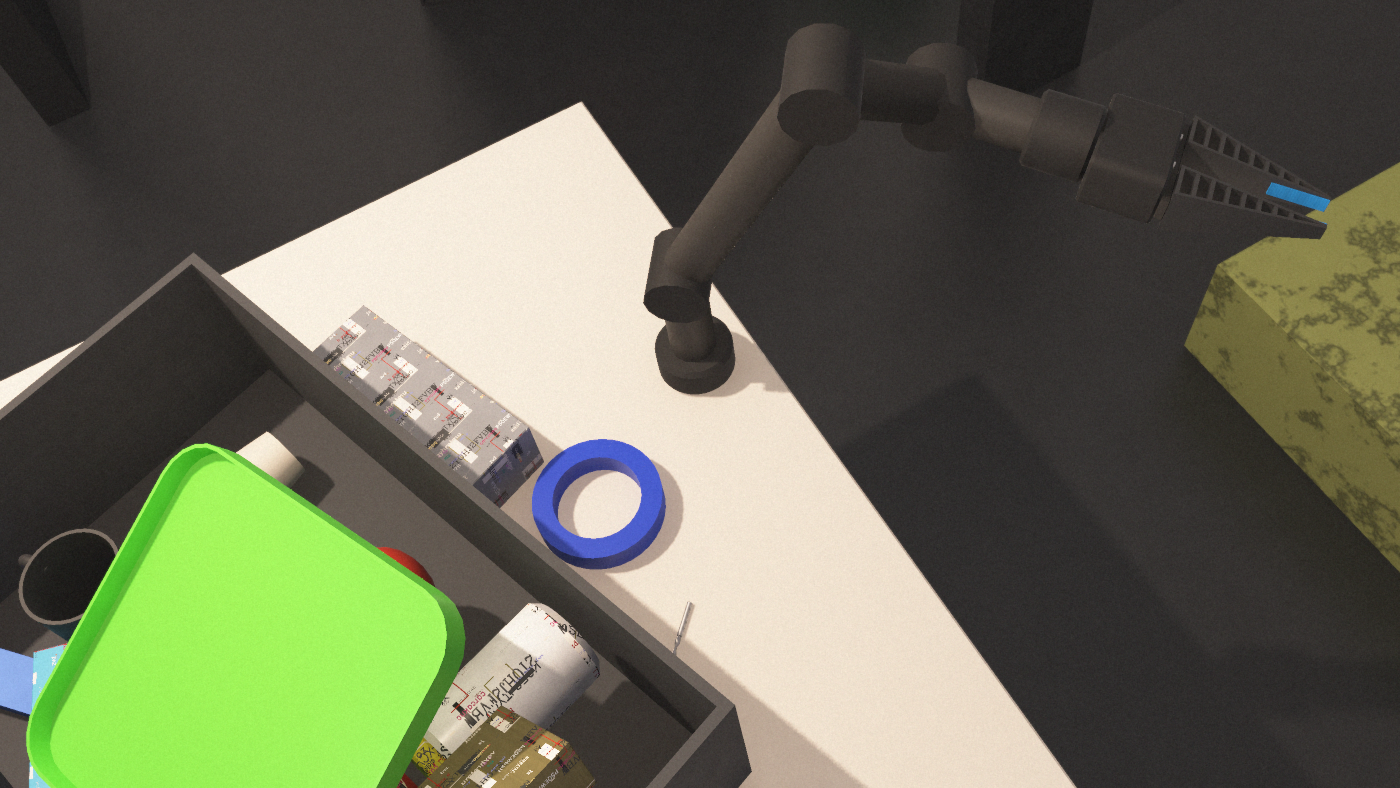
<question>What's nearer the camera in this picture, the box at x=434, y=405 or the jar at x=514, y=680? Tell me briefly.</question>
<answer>The jar sits closer.</answer>
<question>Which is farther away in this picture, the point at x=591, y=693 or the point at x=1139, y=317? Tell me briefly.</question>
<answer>The point at x=1139, y=317 is further.</answer>
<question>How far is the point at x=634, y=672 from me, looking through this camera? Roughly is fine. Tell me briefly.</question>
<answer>About 0.97 metres.</answer>
